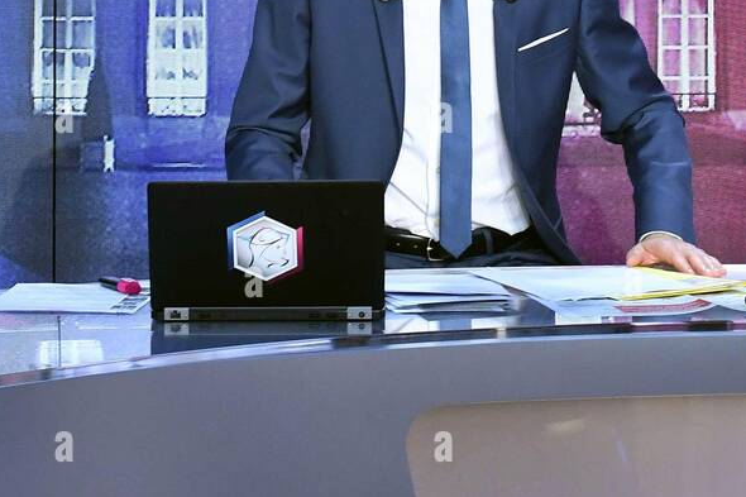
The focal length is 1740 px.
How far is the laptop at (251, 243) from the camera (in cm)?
209.0
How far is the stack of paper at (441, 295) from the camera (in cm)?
232.8
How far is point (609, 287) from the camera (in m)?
2.46
